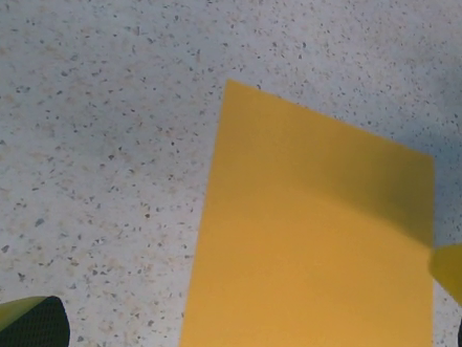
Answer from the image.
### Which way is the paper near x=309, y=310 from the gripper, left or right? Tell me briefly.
Right, no doubt.

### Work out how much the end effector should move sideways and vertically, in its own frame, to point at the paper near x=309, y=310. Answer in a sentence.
It's 31 mm to the right and 128 mm down in the gripper's frame.

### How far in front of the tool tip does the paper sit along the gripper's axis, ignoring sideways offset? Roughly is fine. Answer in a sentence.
It's 126 mm.

